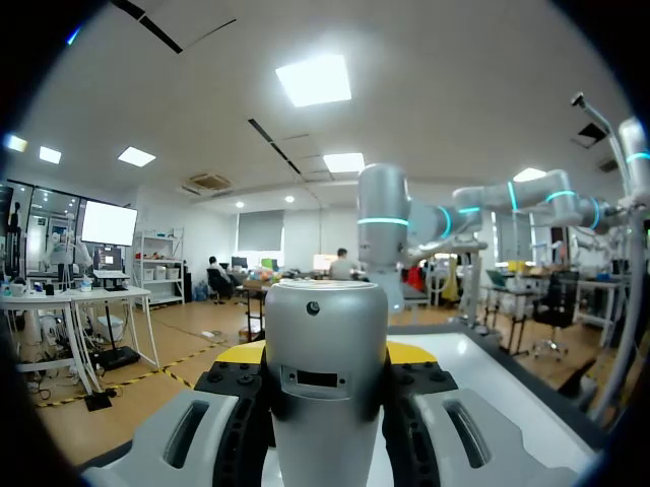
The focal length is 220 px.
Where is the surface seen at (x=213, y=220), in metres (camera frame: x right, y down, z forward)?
(-3.096, -0.816, 5.103)

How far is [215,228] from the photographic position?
16.973 feet

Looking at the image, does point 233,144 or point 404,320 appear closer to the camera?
point 233,144

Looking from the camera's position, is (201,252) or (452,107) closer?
(452,107)

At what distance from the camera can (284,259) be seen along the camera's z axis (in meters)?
5.09

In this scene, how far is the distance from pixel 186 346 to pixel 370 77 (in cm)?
341.1

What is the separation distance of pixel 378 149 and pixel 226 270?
4.47 m

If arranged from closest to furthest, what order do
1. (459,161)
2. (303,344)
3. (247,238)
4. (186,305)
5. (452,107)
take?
(303,344) → (452,107) → (459,161) → (186,305) → (247,238)

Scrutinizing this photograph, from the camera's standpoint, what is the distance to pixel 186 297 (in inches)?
161.38

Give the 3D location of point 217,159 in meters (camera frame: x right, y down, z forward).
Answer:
(-1.789, -1.460, 2.873)

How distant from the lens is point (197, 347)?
1.97 meters

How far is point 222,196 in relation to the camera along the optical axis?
441.6cm

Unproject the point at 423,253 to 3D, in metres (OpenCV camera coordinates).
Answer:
(0.738, 0.015, 1.606)

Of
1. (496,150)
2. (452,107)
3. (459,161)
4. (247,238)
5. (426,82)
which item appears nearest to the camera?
(426,82)

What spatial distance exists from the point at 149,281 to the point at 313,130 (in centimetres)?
390.5

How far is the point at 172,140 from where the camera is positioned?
80.63 inches

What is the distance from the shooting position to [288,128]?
2313 millimetres

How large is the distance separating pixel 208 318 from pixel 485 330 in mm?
4015

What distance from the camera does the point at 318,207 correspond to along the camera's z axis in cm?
517.8

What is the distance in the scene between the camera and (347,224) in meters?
4.99

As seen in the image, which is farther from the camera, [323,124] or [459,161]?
[459,161]

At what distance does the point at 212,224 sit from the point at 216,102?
159.30 inches

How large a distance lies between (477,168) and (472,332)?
3.62 meters
